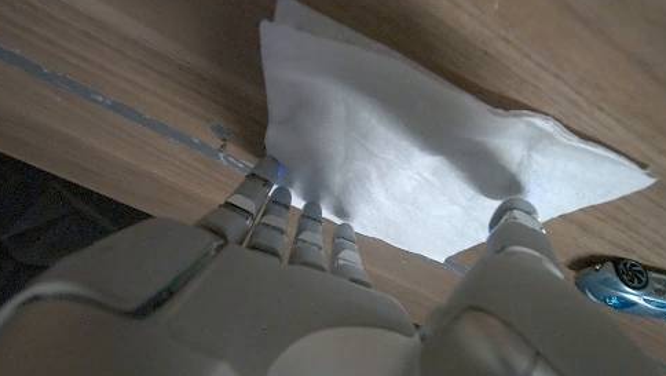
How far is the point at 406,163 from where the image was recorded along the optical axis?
5.29 inches

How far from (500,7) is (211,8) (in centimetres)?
9.4

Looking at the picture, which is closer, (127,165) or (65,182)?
(127,165)

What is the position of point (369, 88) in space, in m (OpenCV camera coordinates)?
(0.013, -0.031, 0.106)

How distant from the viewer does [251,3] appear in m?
0.10

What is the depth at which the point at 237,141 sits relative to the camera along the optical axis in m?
0.18

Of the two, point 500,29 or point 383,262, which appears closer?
point 500,29

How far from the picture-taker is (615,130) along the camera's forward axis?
0.329ft

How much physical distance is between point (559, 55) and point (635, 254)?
132mm

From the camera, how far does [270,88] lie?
4.87 inches

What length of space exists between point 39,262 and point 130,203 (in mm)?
116

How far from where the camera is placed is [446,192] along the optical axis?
144 mm

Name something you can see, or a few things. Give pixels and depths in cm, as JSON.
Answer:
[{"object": "small blue toy car", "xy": [657, 288], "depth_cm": 15.4}, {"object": "white napkin", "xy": [402, 132], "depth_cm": 11.9}]

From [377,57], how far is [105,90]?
0.17m

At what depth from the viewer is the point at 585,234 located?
0.505 feet

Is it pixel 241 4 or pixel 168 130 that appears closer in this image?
pixel 241 4

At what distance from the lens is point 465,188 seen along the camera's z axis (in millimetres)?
138

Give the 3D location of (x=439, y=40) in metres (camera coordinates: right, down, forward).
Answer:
(0.033, -0.042, 0.095)
